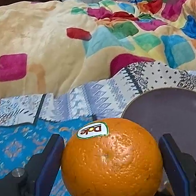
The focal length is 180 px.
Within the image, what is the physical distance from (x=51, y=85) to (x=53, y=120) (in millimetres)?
100

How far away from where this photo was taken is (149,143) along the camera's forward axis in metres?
0.102

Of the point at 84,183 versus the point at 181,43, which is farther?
the point at 181,43

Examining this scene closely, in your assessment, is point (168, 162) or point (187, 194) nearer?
point (187, 194)

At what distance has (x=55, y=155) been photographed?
10.1 centimetres

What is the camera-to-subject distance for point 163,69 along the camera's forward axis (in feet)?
1.346

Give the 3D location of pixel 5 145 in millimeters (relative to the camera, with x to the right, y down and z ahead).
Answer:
(-143, 73, 244)

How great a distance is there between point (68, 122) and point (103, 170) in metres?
0.197

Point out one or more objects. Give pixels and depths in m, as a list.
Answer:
- colourful blanket (111,43): 0.452 m
- purple plate (192,125): 0.256 m
- large orange (111,165): 0.089 m

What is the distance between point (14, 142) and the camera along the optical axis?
247 millimetres

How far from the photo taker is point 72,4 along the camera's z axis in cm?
77.6

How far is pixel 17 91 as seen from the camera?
1.387 ft

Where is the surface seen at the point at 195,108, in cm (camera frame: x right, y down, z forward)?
(16.6, 1.9, 27.6)

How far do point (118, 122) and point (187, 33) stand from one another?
649mm

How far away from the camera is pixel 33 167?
83mm

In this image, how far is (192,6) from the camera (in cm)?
64.0

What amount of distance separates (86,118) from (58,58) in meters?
0.239

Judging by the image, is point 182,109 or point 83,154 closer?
point 83,154
